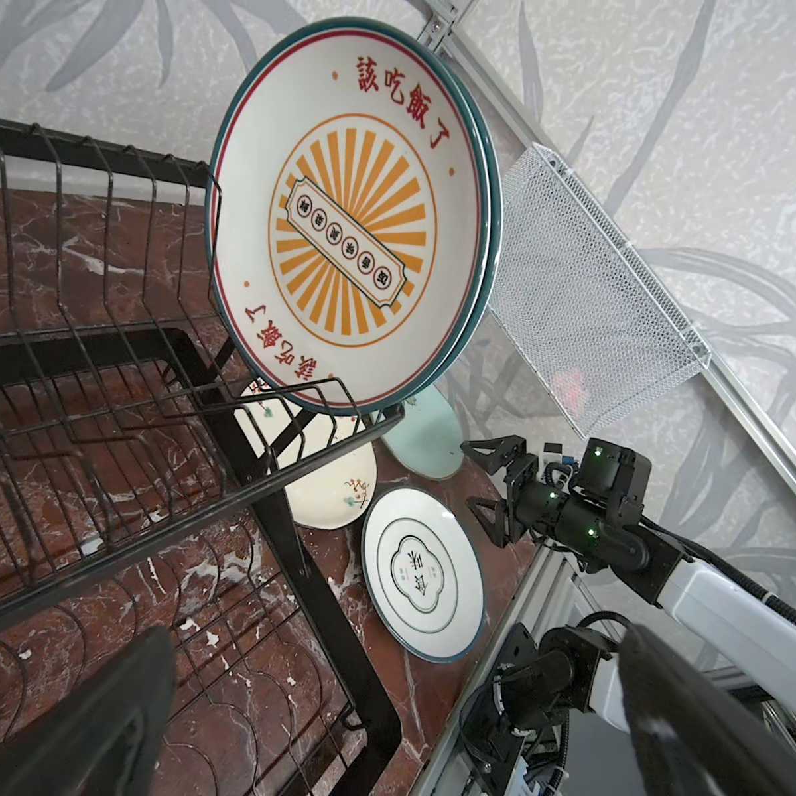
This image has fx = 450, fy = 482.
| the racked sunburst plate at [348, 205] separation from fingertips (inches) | 9 |
